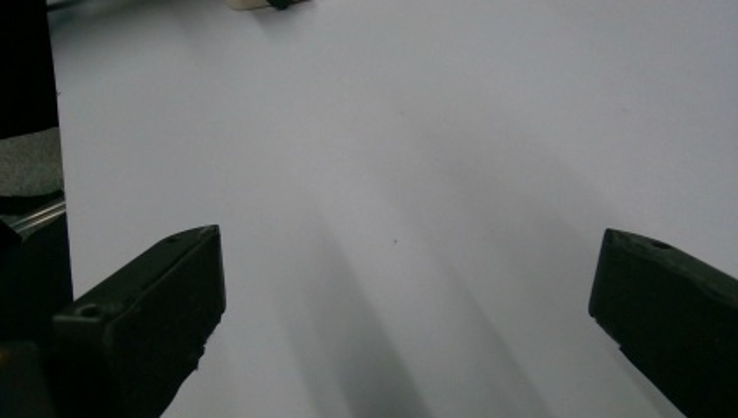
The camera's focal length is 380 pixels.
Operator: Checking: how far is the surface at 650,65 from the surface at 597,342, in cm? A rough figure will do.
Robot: 14 centimetres.
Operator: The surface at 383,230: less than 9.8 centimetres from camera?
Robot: No.
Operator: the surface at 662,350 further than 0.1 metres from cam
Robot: No.
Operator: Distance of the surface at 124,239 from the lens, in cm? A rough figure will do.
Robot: 18 centimetres.
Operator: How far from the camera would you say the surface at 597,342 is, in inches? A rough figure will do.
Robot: 5 inches.
